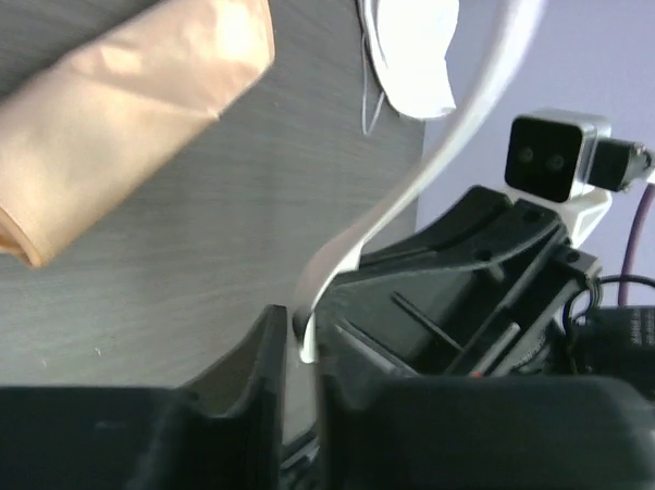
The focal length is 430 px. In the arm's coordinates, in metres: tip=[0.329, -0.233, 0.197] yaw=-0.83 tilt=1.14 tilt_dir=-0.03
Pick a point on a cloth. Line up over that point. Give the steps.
Cloth: at (53, 156)
Going straight down, the gripper lands at: (38, 266)
Offset right in the image: about -0.004 m
Offset up in the image: about 0.061 m
Image right, in the arm's axes = (cos(yaw), sin(yaw)) = (cos(-0.83), sin(-0.83)) = (0.675, -0.738)
Image up, in the arm's axes = (-sin(yaw), cos(yaw)) = (0.738, 0.675)
Move = offset right * image right + offset up * image up = -0.004 * (0.675, -0.738) + 0.061 * (0.738, 0.675) = (0.042, 0.044) m
New position = tip + move = (0.329, -0.233) + (0.042, 0.044) = (0.371, -0.189) m
Distance to move = sqrt(0.042^2 + 0.044^2) = 0.061 m
Lined up before the move (within 0.02 m)? 0.061 >= 0.02, so no
